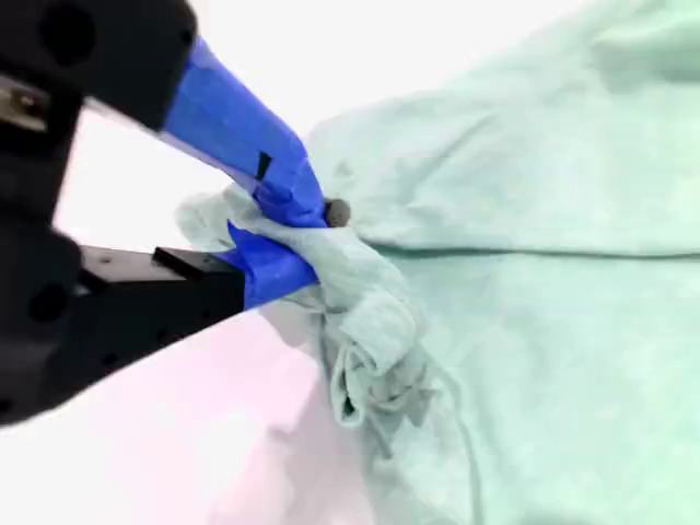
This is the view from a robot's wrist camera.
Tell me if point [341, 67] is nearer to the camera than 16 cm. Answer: nope
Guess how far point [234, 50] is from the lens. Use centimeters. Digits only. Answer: 32.8
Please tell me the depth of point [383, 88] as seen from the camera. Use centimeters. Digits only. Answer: 23.2
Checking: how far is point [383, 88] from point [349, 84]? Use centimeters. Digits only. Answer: 2.5
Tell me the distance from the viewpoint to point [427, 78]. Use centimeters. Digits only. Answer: 21.7
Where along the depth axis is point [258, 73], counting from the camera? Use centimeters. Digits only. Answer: 30.3
